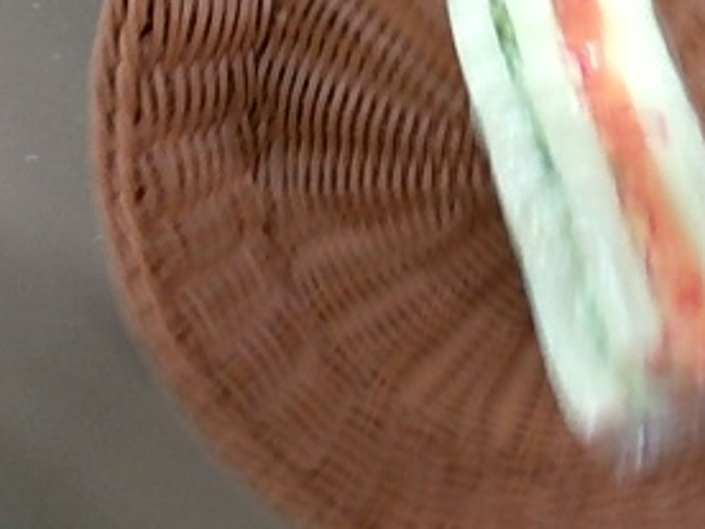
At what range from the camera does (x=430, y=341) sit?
1.121 ft

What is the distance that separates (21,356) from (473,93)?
226mm

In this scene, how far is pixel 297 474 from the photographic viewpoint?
1.074ft

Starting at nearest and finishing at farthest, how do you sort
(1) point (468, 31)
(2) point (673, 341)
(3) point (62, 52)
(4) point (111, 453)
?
(2) point (673, 341), (1) point (468, 31), (3) point (62, 52), (4) point (111, 453)

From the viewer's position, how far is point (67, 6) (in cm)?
35.5

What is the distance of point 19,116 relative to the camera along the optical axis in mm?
370

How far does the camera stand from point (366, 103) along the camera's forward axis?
12.75 inches

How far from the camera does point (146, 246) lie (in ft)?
1.03

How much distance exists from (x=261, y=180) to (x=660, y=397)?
0.569 ft

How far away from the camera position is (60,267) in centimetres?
38.3

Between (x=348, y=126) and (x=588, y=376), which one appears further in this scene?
(x=348, y=126)

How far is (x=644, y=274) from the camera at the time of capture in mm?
215

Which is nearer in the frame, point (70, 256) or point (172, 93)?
point (172, 93)

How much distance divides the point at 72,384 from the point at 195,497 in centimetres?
6.5

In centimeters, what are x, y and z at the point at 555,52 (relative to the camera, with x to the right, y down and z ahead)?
(5.0, -5.2, 24.6)

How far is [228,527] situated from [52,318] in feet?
0.35

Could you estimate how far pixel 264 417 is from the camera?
0.33 m

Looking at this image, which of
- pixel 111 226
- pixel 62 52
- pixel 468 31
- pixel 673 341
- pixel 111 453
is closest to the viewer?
pixel 673 341

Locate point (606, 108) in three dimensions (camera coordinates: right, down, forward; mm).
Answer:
(60, -37, 233)

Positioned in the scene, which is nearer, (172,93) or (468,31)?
(468,31)

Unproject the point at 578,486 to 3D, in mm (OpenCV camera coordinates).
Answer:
(80, 78, 338)

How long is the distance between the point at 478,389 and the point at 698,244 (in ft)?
0.46

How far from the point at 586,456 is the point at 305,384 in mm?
102
